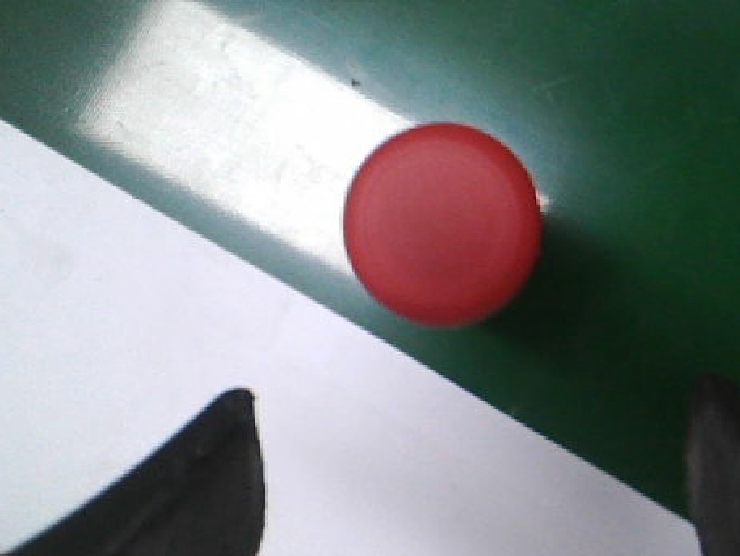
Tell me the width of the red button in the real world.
0.035 meters
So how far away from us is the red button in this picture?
0.139 meters
